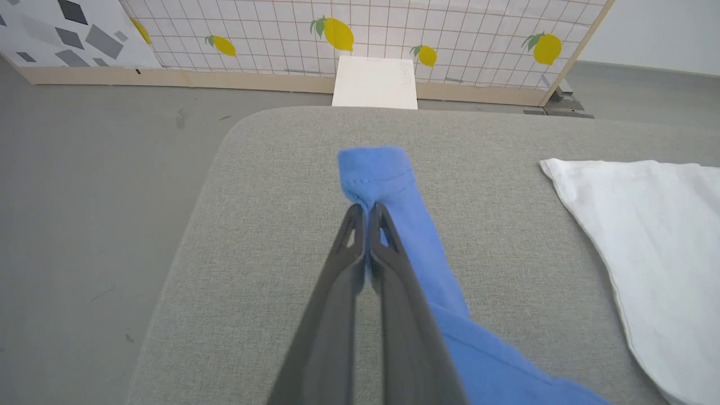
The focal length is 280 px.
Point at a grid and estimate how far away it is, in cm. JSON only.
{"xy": [476, 31], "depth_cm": 74.0}
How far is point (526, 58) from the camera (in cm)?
79.1
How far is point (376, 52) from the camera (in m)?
0.807
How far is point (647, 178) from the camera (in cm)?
30.7
